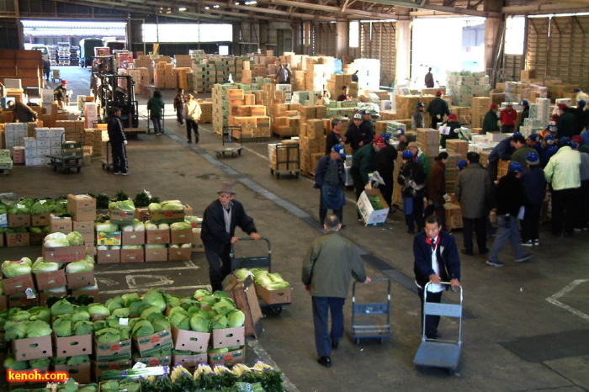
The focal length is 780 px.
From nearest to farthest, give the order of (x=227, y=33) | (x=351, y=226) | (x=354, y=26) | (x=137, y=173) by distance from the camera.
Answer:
1. (x=351, y=226)
2. (x=137, y=173)
3. (x=354, y=26)
4. (x=227, y=33)

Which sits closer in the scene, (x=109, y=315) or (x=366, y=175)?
(x=109, y=315)

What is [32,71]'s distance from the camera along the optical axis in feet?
129

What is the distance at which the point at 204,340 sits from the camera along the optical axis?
8734 mm

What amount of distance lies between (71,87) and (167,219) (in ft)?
130

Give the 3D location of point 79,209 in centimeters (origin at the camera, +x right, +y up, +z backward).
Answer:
(-368, -22, -1330)

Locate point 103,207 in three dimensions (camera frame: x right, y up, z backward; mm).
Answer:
(-3871, -231, -15773)

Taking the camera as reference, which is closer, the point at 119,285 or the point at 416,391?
the point at 416,391

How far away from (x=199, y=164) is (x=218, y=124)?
19.5 feet

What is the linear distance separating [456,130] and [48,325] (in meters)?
14.2

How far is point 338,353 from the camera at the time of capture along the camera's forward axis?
377 inches

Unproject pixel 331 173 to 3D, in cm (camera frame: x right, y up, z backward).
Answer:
(71, 42, -1465)

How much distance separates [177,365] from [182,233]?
214 inches

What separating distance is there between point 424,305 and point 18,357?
461cm

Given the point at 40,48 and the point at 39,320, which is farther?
the point at 40,48

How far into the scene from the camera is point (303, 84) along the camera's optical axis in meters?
37.7

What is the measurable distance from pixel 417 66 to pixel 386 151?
2999 centimetres

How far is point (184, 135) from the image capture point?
29438 millimetres

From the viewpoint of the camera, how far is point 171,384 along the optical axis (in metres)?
7.60

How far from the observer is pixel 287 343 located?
9914mm

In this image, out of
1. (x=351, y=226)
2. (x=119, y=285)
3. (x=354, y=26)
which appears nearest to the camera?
(x=119, y=285)

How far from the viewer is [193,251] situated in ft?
45.6

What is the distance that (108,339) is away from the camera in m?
8.38
